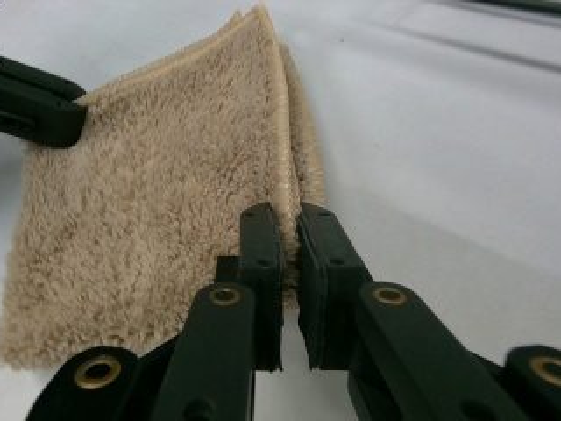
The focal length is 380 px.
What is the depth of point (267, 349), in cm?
7.4
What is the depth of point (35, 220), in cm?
17.9
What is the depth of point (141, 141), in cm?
17.5
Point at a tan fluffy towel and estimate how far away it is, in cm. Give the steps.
Pixel: (193, 149)
Edges: (5, 282), (309, 118)
Span in the image = sqrt((309 - 5)^2 + (282 - 118)^2) = 345 px
Actual span: about 15.1 cm
Depth = focal length * actual span / span in the image = 380 * 15.1 / 345 = 16.6 cm
